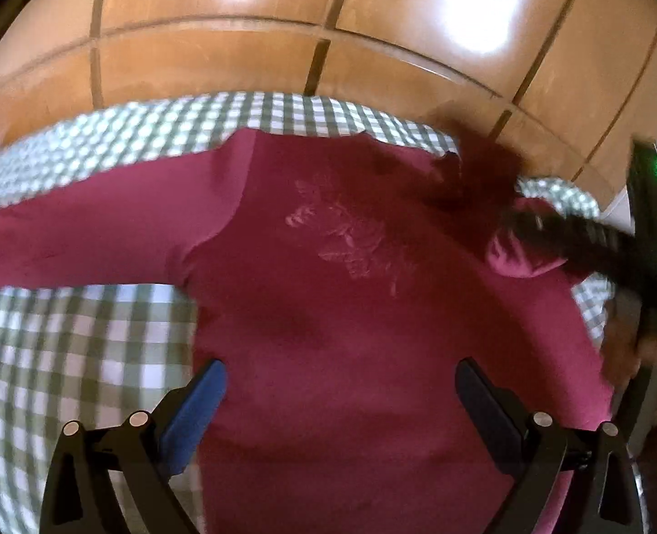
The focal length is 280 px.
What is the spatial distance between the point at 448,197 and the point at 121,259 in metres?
0.33

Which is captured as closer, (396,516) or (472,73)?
(396,516)

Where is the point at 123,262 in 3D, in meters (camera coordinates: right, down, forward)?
(-0.147, -0.006, 0.162)

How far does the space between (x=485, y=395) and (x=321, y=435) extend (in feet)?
0.29

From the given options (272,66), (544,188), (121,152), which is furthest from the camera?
(544,188)

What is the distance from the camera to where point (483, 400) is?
77 millimetres

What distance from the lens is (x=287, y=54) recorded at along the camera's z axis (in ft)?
1.15

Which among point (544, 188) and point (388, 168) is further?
point (544, 188)

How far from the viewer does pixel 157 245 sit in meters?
0.17

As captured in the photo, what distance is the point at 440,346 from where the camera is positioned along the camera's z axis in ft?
0.58

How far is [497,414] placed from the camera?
6.6 centimetres

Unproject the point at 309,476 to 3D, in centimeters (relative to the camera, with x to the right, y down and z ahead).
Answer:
(-1.1, 10.5, 11.3)

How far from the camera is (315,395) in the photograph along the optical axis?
0.14 m

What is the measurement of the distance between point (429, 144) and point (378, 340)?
0.38 m

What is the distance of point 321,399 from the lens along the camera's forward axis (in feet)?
0.46

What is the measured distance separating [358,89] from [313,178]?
28.4 centimetres

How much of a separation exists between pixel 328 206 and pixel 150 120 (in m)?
0.29

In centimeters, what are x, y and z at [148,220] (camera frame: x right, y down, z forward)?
(-14.1, -3.8, 18.5)

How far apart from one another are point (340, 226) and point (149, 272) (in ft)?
0.49

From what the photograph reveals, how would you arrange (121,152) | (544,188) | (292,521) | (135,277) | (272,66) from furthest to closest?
(544,188), (272,66), (121,152), (135,277), (292,521)

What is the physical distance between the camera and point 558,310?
0.778 feet

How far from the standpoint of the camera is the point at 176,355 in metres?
0.15

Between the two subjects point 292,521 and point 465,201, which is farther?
point 465,201
